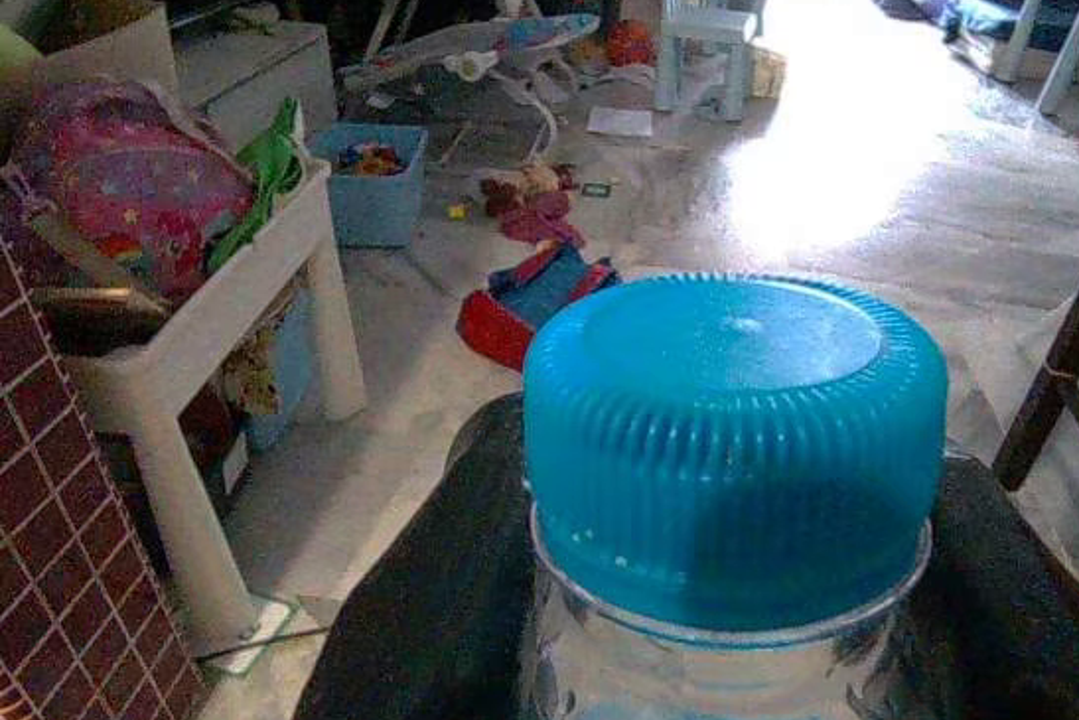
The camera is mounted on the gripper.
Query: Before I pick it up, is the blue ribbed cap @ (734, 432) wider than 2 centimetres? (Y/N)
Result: Y.
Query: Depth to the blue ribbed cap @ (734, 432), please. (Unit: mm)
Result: Approximately 56 millimetres.
